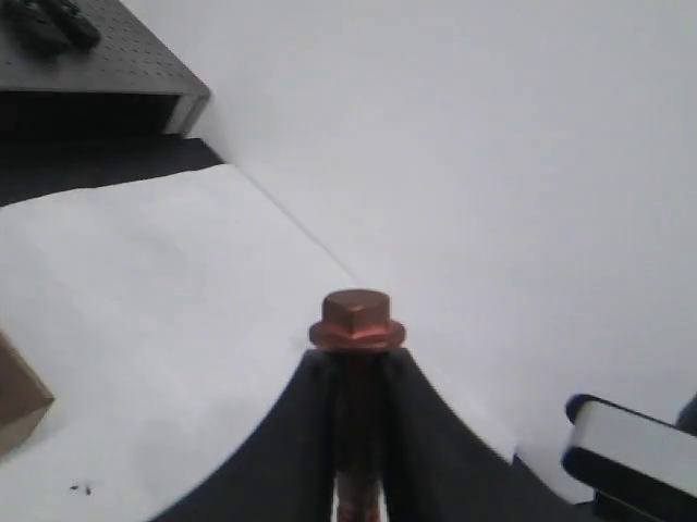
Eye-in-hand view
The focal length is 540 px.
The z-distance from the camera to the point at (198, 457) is 0.433 m.
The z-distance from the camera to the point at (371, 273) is 0.731 m.
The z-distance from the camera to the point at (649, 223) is 0.570 m.
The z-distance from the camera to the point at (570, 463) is 0.233 m.
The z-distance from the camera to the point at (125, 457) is 0.397 m.
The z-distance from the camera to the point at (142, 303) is 0.510 m.
